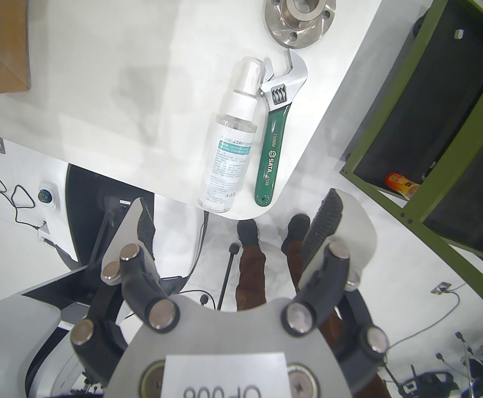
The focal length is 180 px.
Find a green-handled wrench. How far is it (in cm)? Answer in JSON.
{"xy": [279, 91], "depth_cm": 16.0}
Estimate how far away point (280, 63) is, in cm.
15.7
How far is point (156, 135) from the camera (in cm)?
19.8
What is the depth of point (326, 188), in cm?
86.8
